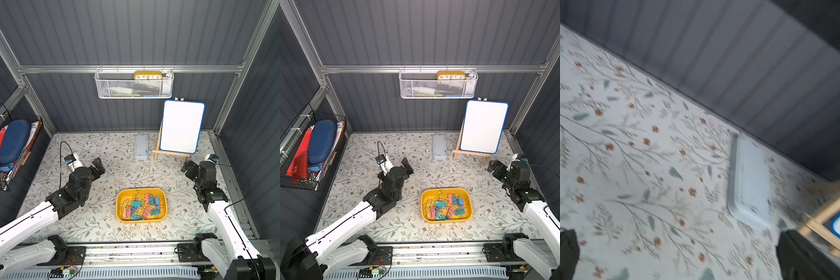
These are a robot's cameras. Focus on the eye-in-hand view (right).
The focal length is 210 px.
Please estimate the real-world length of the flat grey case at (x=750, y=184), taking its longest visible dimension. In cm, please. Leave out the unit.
20.1
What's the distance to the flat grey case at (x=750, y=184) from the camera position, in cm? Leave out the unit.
44.0
